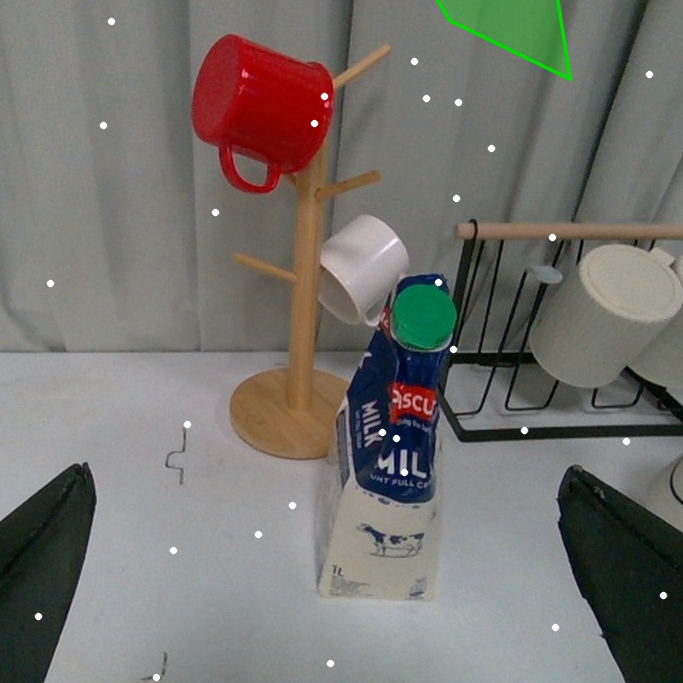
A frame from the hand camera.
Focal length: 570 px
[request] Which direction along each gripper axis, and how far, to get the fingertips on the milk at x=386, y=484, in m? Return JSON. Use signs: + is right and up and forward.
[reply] {"right_m": 0.053, "up_m": -0.133, "forward_m": 0.137}
